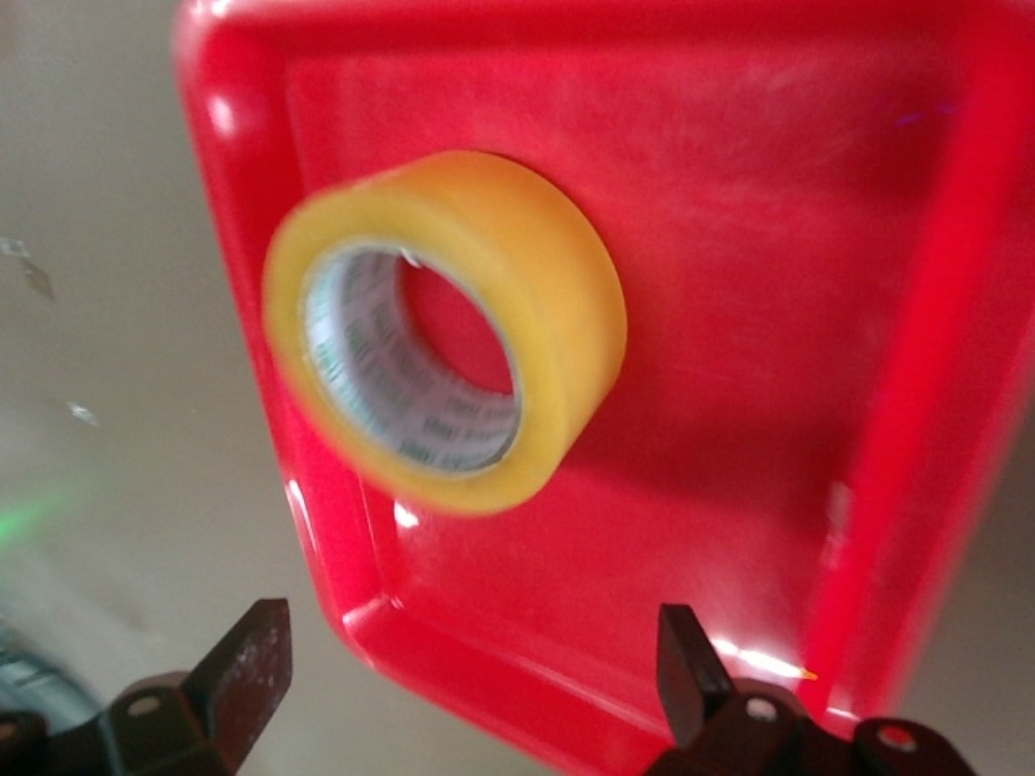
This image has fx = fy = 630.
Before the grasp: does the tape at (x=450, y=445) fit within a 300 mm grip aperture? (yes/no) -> Yes.
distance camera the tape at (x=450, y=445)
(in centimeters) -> 22.7 cm or so.
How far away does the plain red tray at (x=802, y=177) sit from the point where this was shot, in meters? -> I'd say 0.164 m.
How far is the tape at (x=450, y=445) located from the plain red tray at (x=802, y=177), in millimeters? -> Looks like 141 mm.
